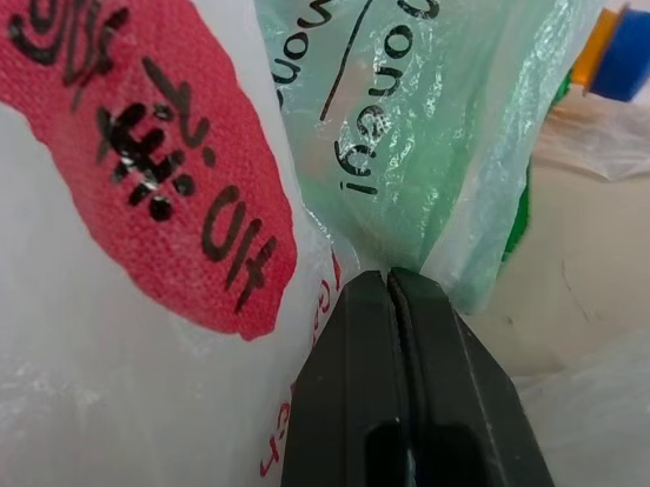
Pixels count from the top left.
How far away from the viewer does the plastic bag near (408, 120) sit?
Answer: Roughly 9.3 centimeters
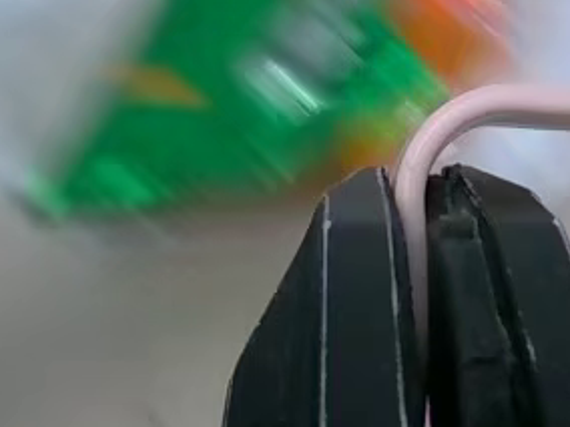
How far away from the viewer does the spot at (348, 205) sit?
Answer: Roughly 7.9 centimeters
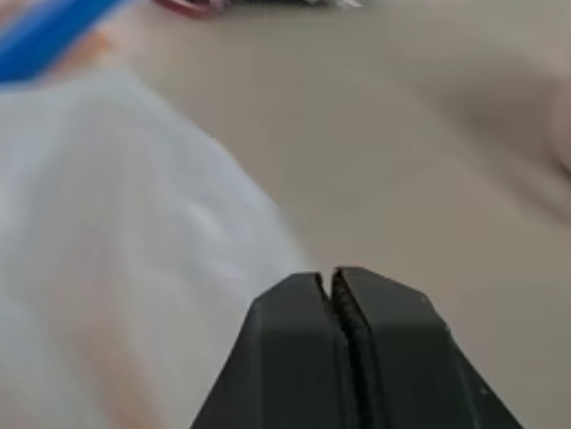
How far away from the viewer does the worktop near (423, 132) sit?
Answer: Roughly 39.7 centimeters
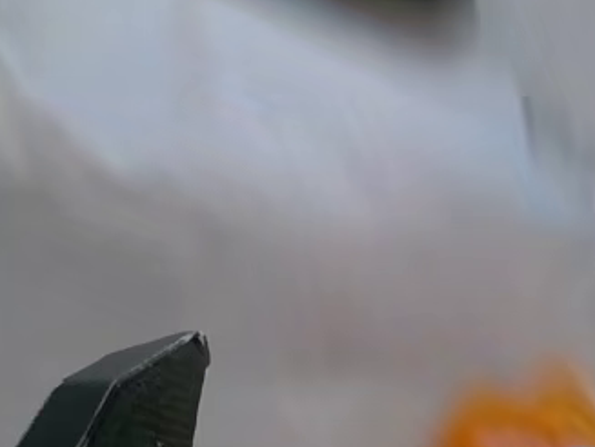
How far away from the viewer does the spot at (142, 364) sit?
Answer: Roughly 8.3 centimeters
